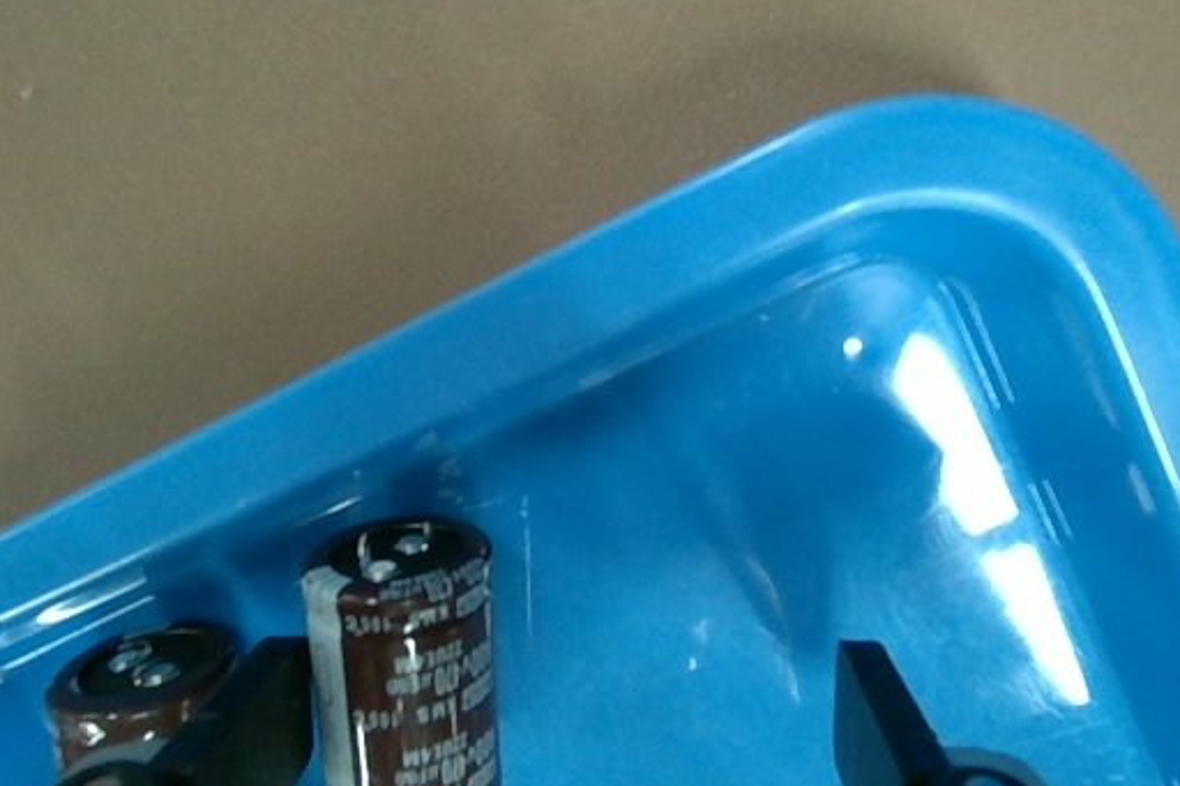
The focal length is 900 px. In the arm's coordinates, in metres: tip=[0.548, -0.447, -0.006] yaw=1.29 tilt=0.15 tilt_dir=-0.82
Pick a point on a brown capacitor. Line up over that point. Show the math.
Brown capacitor: at (411, 683)
Spot straight below the gripper: (573, 688)
Error right in the picture ≈ -0.021 m
Error up in the picture ≈ 0.018 m
Picture right, in the arm's axes = (cos(yaw), sin(yaw)) = (cos(1.29), sin(1.29)) = (0.277, 0.961)
Picture up, in the arm's axes = (-sin(yaw), cos(yaw)) = (-0.961, 0.277)
Move = error right * picture right + error up * picture up = -0.021 * (0.277, 0.961) + 0.018 * (-0.961, 0.277) = (-0.023, -0.015) m
Target = tip + move = (0.548, -0.447) + (-0.023, -0.015) = (0.525, -0.462) m
Length of the move = sqrt((-0.023)^2 + (-0.015)^2) = 0.027 m
Lined up to begin with (within 0.02 m)? 0.027 >= 0.02, so no
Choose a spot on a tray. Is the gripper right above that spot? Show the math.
Tray: at (810, 178)
Spot straight below the gripper: (573, 688)
Error right in the picture ≈ 0.037 m
Error up in the picture ≈ 0.093 m
Picture right, in the arm's axes = (cos(yaw), sin(yaw)) = (cos(1.29), sin(1.29)) = (0.277, 0.961)
Picture up, in the arm's axes = (-sin(yaw), cos(yaw)) = (-0.961, 0.277)
Move = error right * picture right + error up * picture up = 0.037 * (0.277, 0.961) + 0.093 * (-0.961, 0.277) = (-0.079, 0.061) m
Target = tip + move = (0.548, -0.447) + (-0.079, 0.061) = (0.469, -0.386) m
Length of the move = sqrt((-0.079)^2 + 0.061^2) = 0.100 m
Lined up (within 0.02 m)? 0.100 >= 0.02, so no
